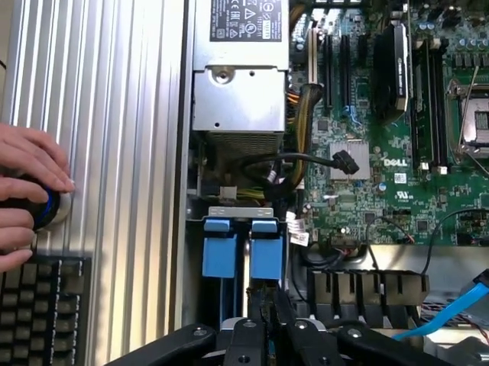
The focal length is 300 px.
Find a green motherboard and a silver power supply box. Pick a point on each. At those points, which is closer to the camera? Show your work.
Green motherboard: pixel (401, 192), depth ≈ 34.1 cm
Silver power supply box: pixel (241, 34), depth ≈ 20.9 cm
Depths: 20.9 < 34.1
Closer: silver power supply box
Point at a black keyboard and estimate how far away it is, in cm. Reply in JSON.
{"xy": [44, 293], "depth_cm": 32.5}
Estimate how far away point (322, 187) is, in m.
0.345
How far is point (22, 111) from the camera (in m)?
0.391
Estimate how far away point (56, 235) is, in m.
0.370
